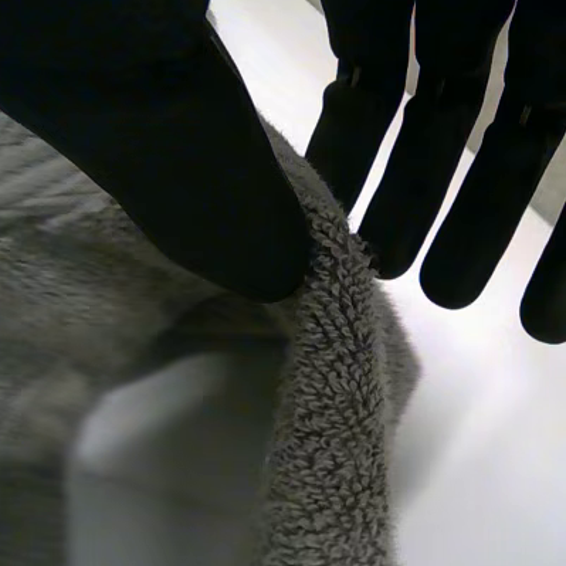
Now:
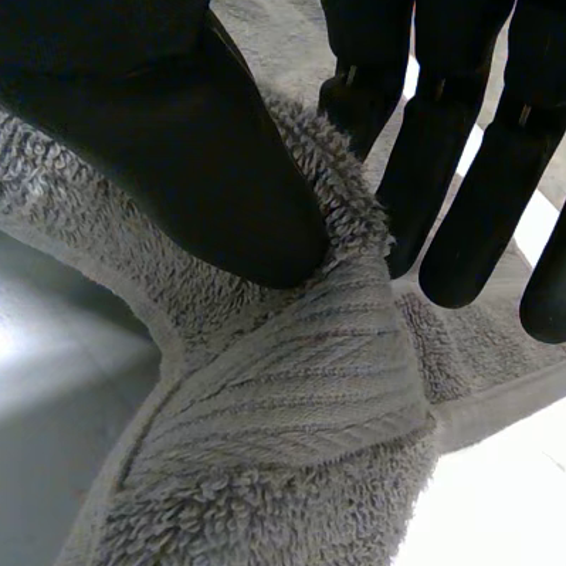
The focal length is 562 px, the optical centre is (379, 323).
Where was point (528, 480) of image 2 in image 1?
out of view
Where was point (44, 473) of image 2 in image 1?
out of view
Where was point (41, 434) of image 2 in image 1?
out of view
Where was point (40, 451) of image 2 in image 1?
out of view
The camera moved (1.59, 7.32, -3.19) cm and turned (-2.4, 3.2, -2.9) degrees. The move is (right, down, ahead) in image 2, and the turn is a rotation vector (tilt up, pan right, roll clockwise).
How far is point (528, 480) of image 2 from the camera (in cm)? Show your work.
Match in image 1: out of view, so can't triangulate
Depth by eye ≈ 23.7 cm
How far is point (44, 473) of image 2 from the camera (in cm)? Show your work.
Match in image 1: out of view, so can't triangulate
Depth by eye ≈ 12.3 cm
